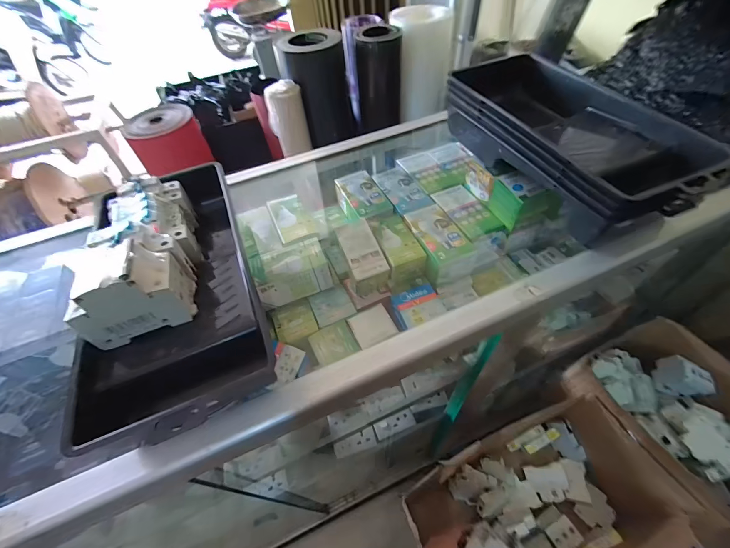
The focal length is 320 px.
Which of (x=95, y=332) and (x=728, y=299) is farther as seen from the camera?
(x=728, y=299)

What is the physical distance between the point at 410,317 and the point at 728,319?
1347 mm

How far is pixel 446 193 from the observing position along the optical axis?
0.551 meters

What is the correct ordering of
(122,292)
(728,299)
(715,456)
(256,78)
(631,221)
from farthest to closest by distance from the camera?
1. (256,78)
2. (728,299)
3. (715,456)
4. (631,221)
5. (122,292)

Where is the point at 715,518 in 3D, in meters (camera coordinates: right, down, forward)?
(0.572, 0.398, 0.528)

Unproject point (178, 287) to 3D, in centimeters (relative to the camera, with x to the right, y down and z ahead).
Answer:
(-17.0, 1.2, 29.5)

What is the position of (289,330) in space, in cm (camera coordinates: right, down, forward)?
(-11.1, 8.3, 47.4)

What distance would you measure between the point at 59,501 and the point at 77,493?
1.3cm

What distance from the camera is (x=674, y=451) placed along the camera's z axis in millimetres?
616

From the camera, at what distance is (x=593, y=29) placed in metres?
1.113

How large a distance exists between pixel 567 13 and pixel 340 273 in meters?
0.745

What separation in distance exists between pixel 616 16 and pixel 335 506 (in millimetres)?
1815

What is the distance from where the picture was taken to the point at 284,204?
557 mm

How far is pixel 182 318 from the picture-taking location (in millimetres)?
298

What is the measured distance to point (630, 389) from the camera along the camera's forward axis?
69.2 centimetres

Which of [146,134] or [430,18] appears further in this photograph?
[430,18]

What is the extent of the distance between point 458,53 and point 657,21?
48.62 inches

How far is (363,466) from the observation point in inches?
44.97

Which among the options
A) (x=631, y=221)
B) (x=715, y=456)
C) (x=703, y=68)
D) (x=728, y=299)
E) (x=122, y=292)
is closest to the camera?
(x=122, y=292)

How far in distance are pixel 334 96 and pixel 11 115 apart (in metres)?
1.121

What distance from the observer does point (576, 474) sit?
71.5 centimetres

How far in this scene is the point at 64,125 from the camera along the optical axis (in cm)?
121.3

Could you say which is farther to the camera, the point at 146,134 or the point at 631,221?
the point at 146,134
